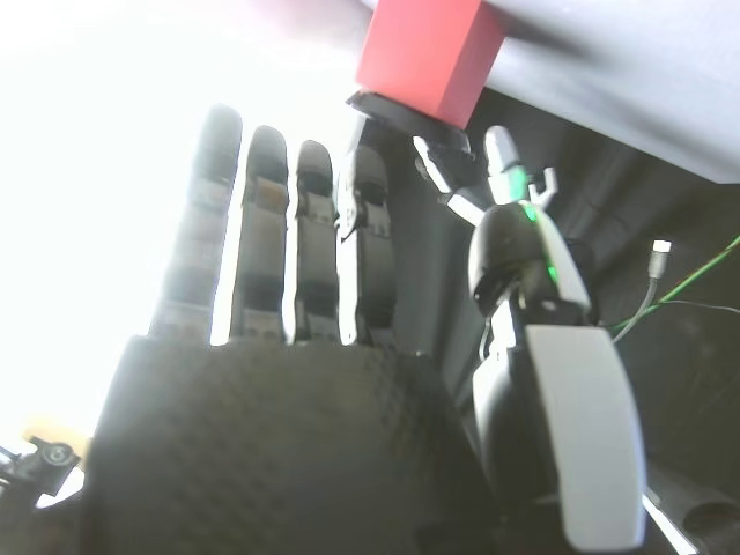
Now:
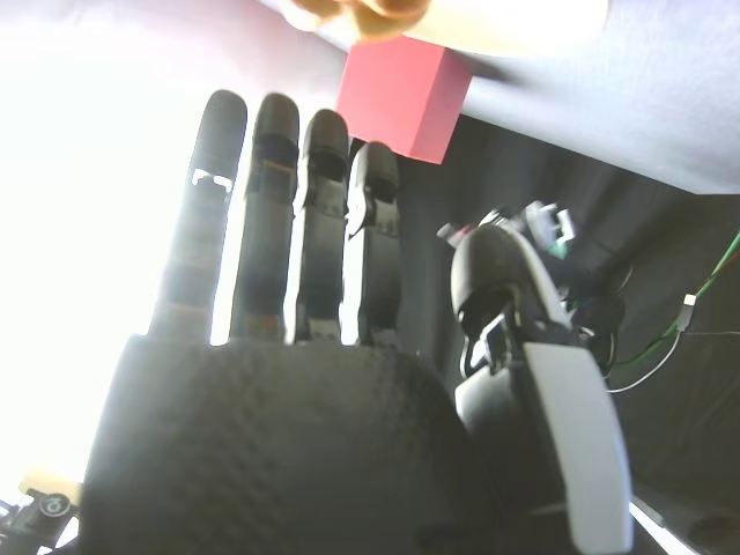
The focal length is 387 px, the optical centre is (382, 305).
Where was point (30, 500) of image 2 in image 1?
[33, 448]
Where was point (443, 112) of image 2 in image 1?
[472, 73]
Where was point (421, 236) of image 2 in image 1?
[431, 212]
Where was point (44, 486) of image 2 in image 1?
[48, 434]
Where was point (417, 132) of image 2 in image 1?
[446, 91]
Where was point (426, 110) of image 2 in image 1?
[456, 68]
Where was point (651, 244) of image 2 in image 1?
[666, 232]
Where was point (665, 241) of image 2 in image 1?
[680, 229]
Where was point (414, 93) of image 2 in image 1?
[445, 48]
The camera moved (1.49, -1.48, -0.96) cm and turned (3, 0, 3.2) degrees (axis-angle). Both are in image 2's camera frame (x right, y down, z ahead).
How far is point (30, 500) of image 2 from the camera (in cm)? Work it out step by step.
Match in image 1: (33, 448)
Lens distortion: too large to triangulate
Estimated depth ≈ 32.5 cm
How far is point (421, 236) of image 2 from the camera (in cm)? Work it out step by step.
Match in image 1: (431, 212)
Lens distortion: small
With the camera's turn undone = (431, 212) rotated by (-3, 0, -3.2) degrees = (426, 231)
Parallax in x = 426 - 421 = 5 px, too small to triangulate
Estimated depth ≈ 111.7 cm
